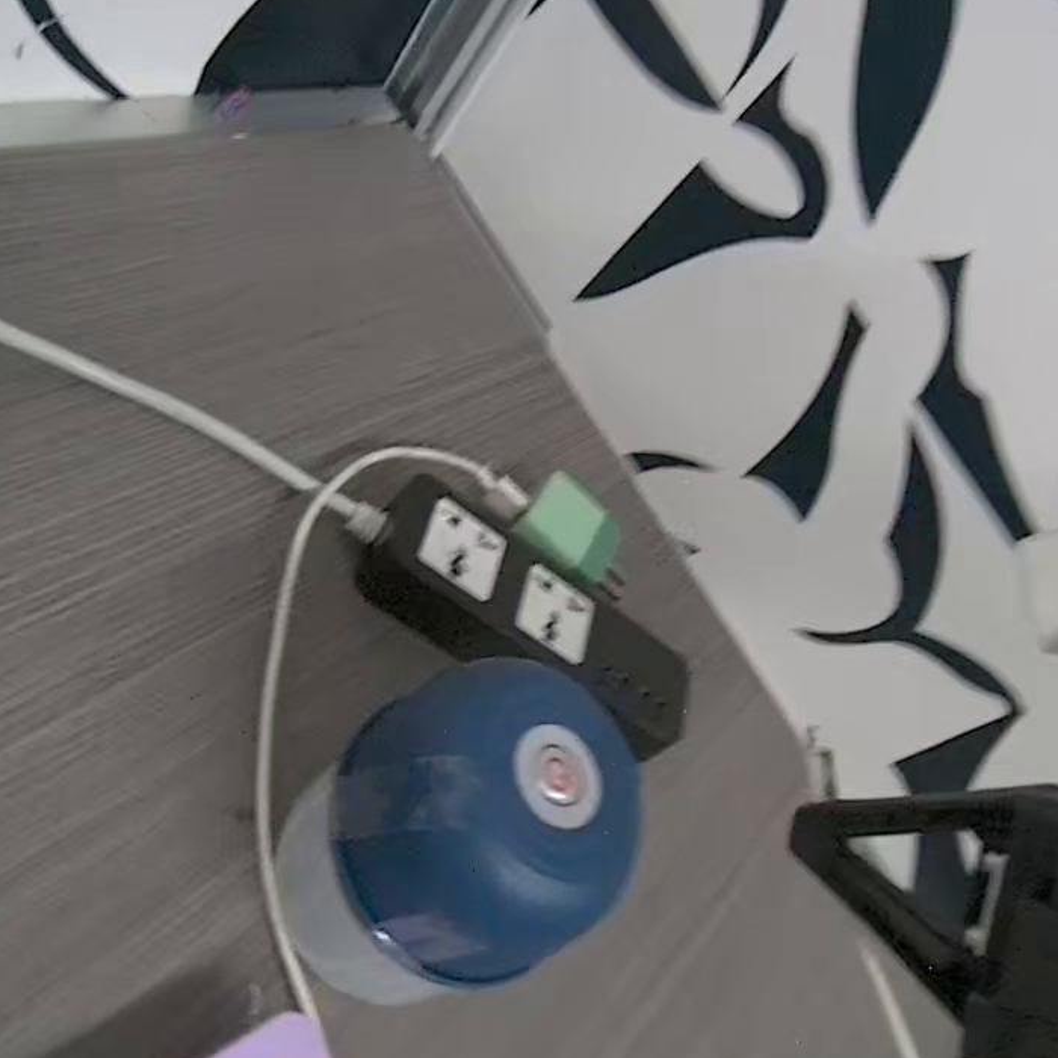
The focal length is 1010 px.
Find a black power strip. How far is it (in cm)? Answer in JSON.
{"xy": [460, 579], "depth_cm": 42.3}
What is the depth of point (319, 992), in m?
0.349
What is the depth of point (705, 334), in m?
0.582
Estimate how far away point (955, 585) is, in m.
0.552
